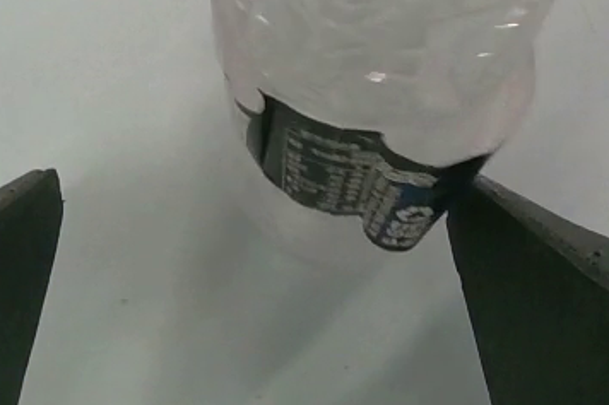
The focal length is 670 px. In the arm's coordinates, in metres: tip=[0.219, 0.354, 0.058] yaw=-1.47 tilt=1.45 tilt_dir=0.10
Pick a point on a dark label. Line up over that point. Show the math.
Dark label: at (341, 171)
Going straight down, the gripper lands at: (260, 256)
Offset right in the picture ≈ 0.018 m
Offset up in the picture ≈ -0.014 m (measured in the arm's xy plane; from this camera angle, the point appears above the landing spot)
Picture right, in the arm's axes = (cos(yaw), sin(yaw)) = (cos(-1.47), sin(-1.47)) = (0.101, -0.995)
Picture up, in the arm's axes = (-sin(yaw), cos(yaw)) = (0.995, 0.101)
Move = offset right * picture right + offset up * picture up = 0.018 * (0.101, -0.995) + (-0.014) * (0.995, 0.101) = (-0.012, -0.019) m
New position = tip + move = (0.219, 0.354) + (-0.012, -0.019) = (0.207, 0.335) m
Length of the move = sqrt((-0.012)^2 + (-0.019)^2) = 0.022 m
Lined up already (within 0.02 m)? 0.022 >= 0.02, so no
